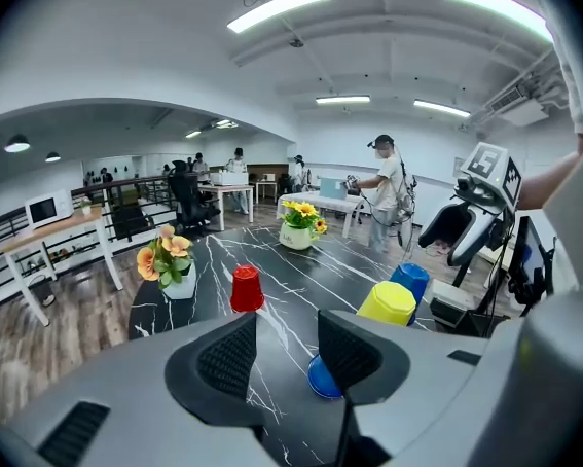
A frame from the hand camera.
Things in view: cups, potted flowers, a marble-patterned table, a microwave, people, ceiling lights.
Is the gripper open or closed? The gripper is open.
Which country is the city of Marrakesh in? Morocco
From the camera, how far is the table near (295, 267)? ~1.5 feet
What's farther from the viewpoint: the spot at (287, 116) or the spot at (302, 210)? The spot at (287, 116)
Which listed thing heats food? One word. Microwave
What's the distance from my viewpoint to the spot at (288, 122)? ~13.9 feet
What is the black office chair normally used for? Sitting on
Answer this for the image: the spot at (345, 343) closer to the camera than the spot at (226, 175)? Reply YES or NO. YES
